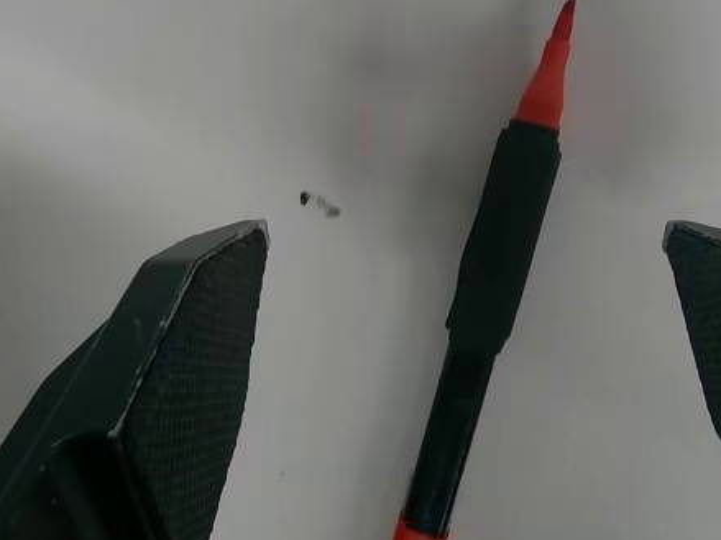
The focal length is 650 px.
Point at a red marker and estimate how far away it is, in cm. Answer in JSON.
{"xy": [501, 240], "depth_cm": 12.5}
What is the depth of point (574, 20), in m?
0.137
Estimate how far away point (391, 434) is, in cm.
13.2
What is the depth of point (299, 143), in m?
0.141
